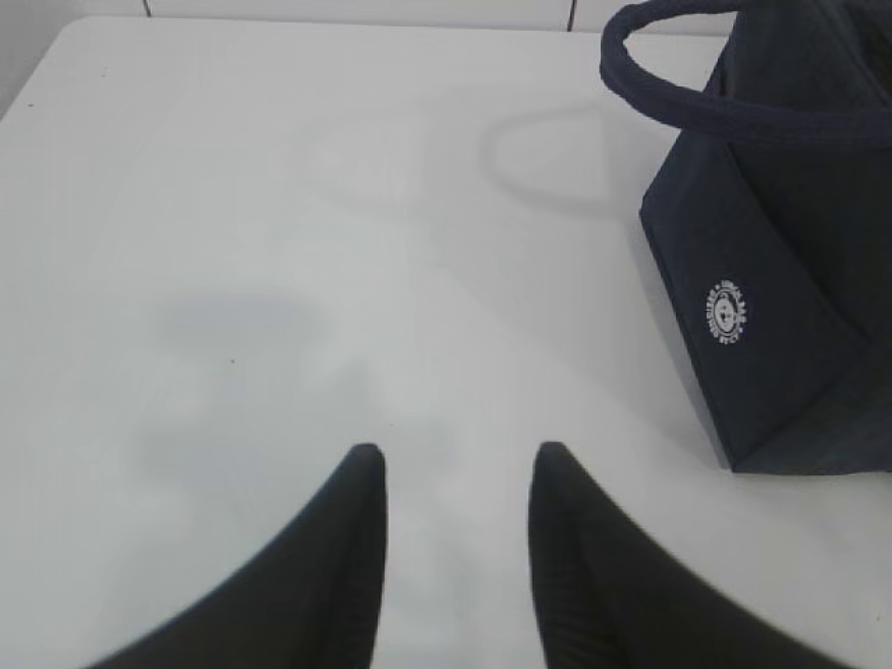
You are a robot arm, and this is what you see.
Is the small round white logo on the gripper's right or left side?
Right.
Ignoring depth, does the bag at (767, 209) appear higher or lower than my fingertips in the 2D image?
Higher.
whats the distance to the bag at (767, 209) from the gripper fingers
186 millimeters.
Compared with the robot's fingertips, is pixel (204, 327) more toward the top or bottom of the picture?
Top.
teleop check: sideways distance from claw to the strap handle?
Right 73 millimeters.
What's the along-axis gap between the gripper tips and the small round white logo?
160 millimeters.
